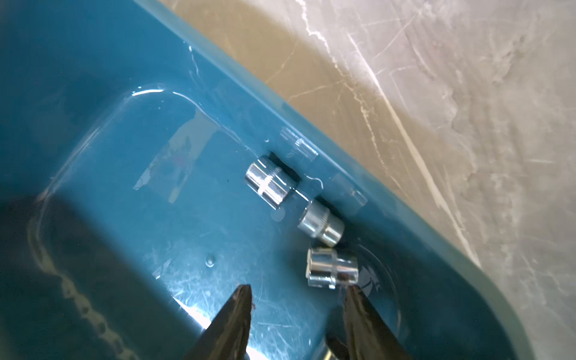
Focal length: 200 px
fingers to the chrome socket at x=268, y=180 forward along the approach axis (centimeters): 3.6
sideways offset of the silver socket at x=322, y=226 from fingertips (centimeters; positive means left): -1.6
Vertical direction from the tool axis to the silver socket at x=322, y=226 in wrist view: up
the silver socket at x=322, y=226 depth along approach from the jaw tips (centimeters): 2.5
the chrome socket at x=268, y=180 L-R distance from jaws (centimeters; positive means left): 1.3
